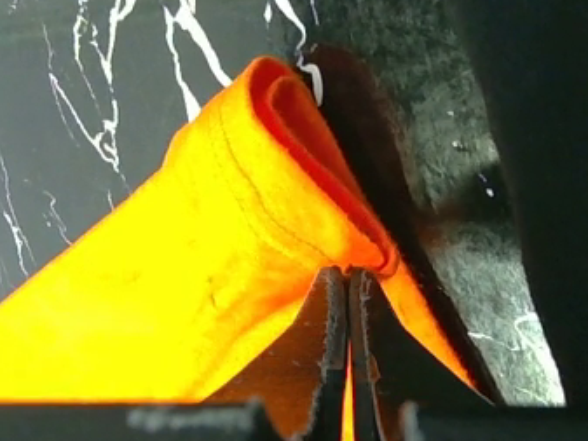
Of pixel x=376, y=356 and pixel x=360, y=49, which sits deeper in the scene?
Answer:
pixel x=360, y=49
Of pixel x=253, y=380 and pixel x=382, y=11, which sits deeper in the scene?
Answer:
pixel x=382, y=11
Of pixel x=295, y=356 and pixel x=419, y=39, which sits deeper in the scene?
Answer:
pixel x=419, y=39
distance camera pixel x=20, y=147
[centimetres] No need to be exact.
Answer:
around 27 centimeters
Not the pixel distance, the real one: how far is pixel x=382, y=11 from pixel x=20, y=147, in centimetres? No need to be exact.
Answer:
around 17 centimeters
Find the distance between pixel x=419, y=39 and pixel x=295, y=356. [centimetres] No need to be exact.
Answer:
around 8 centimeters
